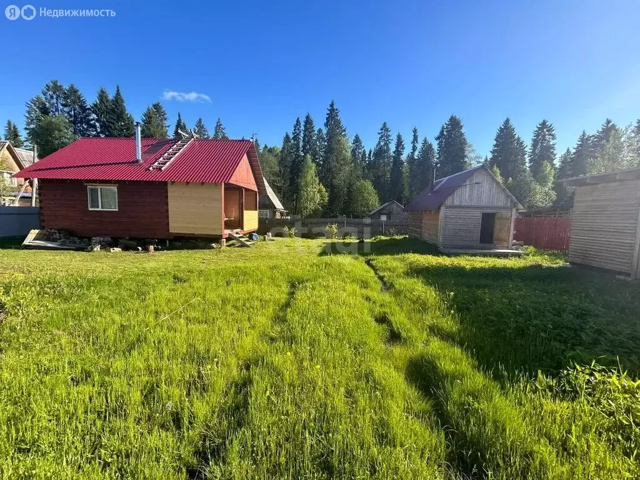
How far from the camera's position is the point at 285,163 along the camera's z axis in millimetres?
57469

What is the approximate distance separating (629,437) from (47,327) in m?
7.37

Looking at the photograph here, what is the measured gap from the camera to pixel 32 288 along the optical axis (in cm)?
601

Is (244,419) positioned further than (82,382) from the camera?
No

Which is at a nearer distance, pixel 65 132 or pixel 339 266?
pixel 339 266

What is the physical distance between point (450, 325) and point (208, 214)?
12.2m

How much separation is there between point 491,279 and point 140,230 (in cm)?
1564

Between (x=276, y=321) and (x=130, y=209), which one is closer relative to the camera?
(x=276, y=321)

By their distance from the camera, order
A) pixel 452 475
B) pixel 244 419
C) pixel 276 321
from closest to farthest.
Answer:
pixel 452 475
pixel 244 419
pixel 276 321

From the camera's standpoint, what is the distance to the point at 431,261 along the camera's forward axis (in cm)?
1138

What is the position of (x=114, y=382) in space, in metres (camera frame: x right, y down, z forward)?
(-2.29, 1.58, 3.06)

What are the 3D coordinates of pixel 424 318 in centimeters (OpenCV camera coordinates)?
(201, 151, 529)

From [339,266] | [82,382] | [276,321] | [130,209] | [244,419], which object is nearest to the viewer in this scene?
[244,419]

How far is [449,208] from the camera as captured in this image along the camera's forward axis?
16.4 metres

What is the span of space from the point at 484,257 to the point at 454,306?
33.9 feet

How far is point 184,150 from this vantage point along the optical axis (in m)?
15.9

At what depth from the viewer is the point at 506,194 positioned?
16.4m

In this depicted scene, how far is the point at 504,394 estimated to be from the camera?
119 inches

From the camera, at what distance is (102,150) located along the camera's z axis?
16.2 m

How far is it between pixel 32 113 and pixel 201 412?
2954 inches

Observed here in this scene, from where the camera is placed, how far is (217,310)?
534 centimetres

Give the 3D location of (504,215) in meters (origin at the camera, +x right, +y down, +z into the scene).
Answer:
(11.42, -1.53, 17.03)

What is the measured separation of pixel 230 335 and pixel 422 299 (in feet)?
13.9
